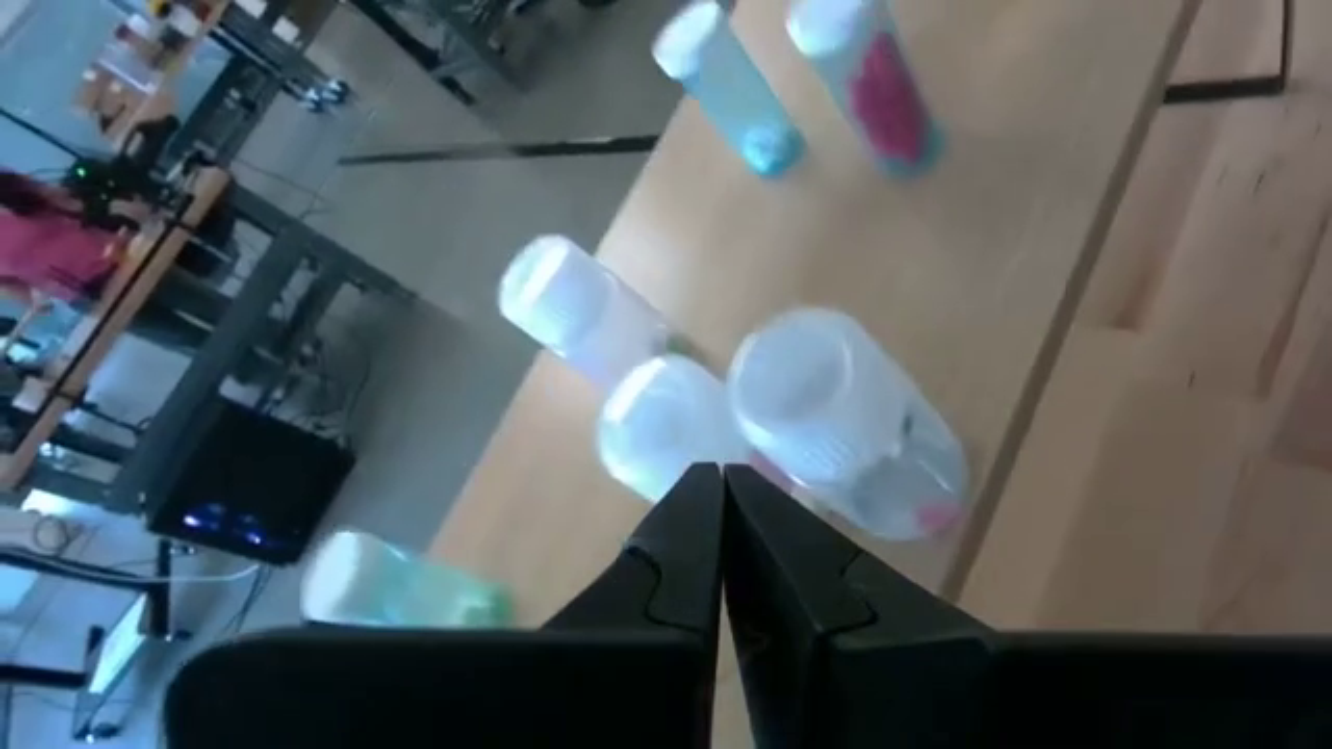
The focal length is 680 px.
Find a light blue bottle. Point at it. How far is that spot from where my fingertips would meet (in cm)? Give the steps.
Where the fingertips would meet: at (732, 498), depth ≈ 11.0 cm
Light blue bottle: at (700, 55), depth ≈ 21.5 cm
Ahead = object depth - fingertip depth = 21.5 - 11.0 = 10.5 cm
Right of the fingertips ≈ 0.0 cm
Down from the fingertips ≈ -12.3 cm
Distance = √(ahead² + right² + down²) = √(10.5² + 0.0² + (-12.3)²) = 16.2 cm
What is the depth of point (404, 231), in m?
3.318
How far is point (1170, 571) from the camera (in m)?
0.245
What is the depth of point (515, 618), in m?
0.231
